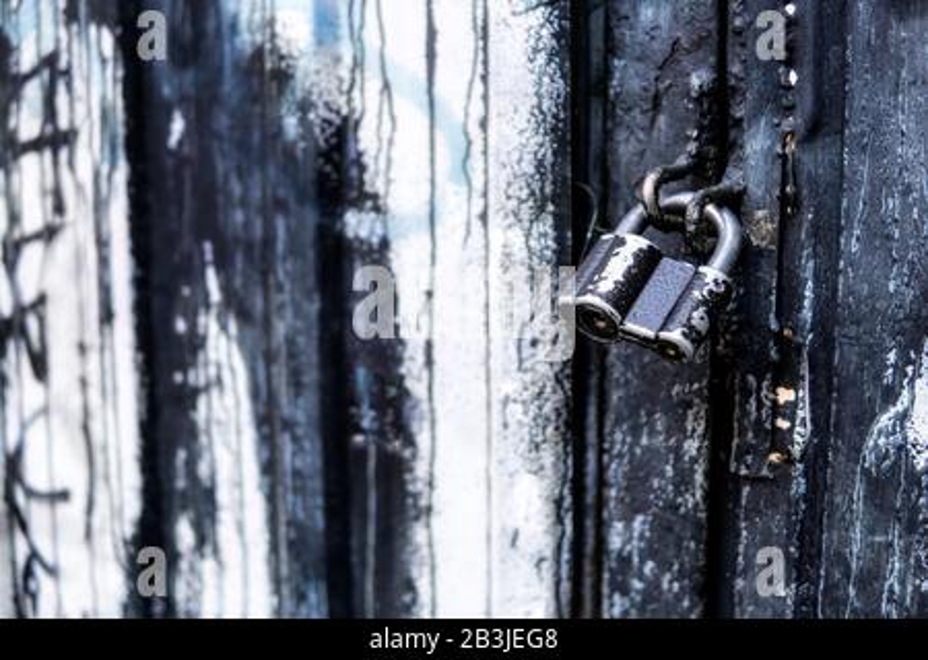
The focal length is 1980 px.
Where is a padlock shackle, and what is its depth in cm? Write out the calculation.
Position in the image: (710, 213)
Endpoints: (630, 211), (741, 242)
Size in pixels = sqrt((741 - 630)^2 + (242 - 211)^2) = 115 px
True size: about 5.9 cm
Distance from the camera = focal length * true size / size in pixels = 1980 * 5.9 / 115 = 101.6 cm
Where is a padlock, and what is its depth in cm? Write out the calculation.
Position in the image: (656, 285)
Endpoints: (578, 322), (741, 242)
Size in pixels = sqrt((741 - 578)^2 + (322 - 242)^2) = 182 px
True size: about 9.0 cm
Distance from the camera = focal length * true size / size in pixels = 1980 * 9.0 / 182 = 97.9 cm
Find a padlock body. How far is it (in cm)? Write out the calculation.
Position in the image: (613, 283)
Endpoints: (588, 335), (636, 236)
Size in pixels = sqrt((636 - 588)^2 + (335 - 236)^2) = 110 px
True size: about 5.5 cm
Distance from the camera = focal length * true size / size in pixels = 1980 * 5.5 / 110 = 99.0 cm
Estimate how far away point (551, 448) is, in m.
1.148
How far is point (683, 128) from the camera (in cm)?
109.6
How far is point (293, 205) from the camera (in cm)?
114.4
